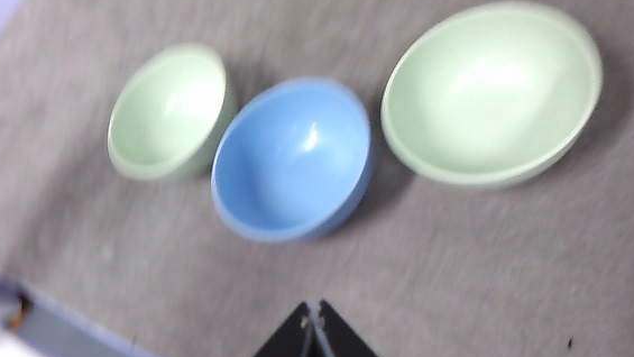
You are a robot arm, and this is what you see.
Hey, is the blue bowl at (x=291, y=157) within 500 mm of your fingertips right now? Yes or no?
Yes
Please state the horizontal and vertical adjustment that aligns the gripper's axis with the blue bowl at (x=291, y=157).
20 mm left, then 43 mm down
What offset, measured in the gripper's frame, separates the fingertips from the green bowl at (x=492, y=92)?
137 mm right, then 21 mm up, then 281 mm forward
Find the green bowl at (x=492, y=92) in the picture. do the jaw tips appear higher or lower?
Lower
